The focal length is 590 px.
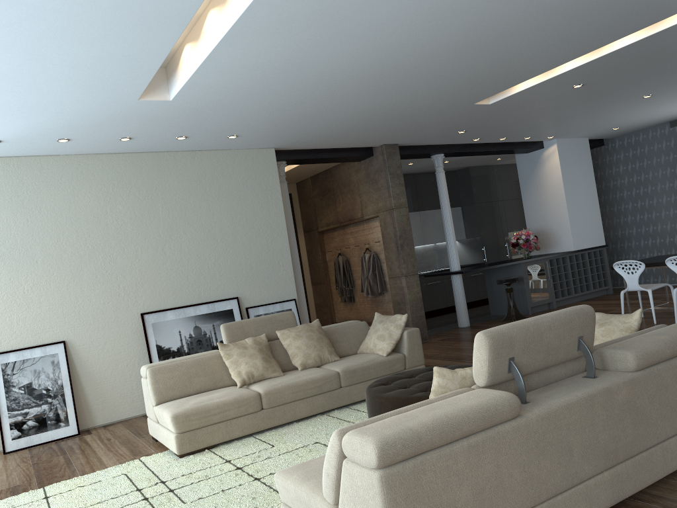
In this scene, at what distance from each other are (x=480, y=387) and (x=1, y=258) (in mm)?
5333

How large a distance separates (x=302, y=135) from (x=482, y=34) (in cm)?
303

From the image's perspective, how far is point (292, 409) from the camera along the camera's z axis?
5.14 m

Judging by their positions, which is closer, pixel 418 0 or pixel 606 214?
pixel 418 0

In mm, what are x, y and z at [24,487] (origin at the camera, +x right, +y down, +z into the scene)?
(-2441, 1818, 4562)

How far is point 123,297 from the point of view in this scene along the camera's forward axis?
21.7 feet

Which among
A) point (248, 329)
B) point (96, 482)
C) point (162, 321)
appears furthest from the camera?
point (162, 321)

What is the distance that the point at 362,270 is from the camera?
954 cm

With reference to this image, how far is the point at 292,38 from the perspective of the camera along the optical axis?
4209mm

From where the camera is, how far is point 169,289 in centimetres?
689

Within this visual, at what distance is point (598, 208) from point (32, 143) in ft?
31.4

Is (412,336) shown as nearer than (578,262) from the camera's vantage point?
Yes

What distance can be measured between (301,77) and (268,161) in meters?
2.69

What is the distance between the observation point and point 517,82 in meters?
6.36

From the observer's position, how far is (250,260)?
24.4 feet

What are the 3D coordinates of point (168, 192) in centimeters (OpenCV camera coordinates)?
(-202, -73, 699)

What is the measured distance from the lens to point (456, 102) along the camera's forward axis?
22.3 feet

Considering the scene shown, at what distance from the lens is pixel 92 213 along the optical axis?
6535 mm

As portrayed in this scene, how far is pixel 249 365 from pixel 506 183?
30.7 ft

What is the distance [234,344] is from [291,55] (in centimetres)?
267

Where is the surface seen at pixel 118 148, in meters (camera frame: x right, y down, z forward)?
(-2.45, -1.18, 6.54)

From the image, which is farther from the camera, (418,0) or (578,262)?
(578,262)

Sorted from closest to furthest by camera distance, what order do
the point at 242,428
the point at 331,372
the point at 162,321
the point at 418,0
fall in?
the point at 418,0, the point at 242,428, the point at 331,372, the point at 162,321
